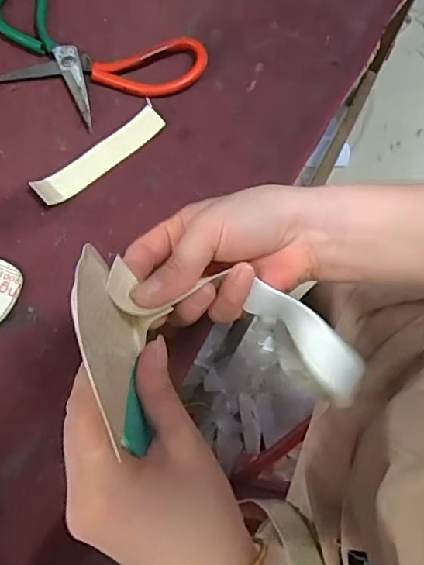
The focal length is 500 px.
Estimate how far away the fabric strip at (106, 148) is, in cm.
41.7
